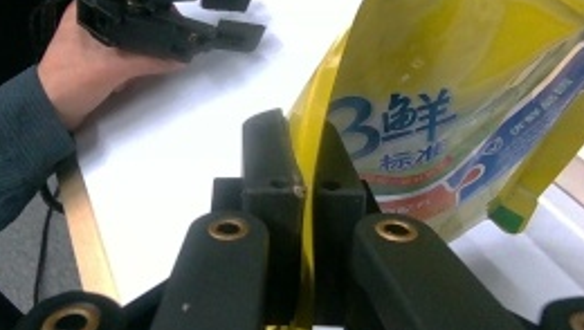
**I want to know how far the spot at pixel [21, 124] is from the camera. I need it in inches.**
13.2 inches

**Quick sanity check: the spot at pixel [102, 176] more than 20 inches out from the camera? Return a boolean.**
False

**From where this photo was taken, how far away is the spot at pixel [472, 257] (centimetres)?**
26.9 centimetres

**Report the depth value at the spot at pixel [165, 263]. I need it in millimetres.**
307 millimetres

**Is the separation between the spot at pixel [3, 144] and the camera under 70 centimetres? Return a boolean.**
True

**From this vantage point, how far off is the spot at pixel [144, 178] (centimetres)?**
35.0 centimetres

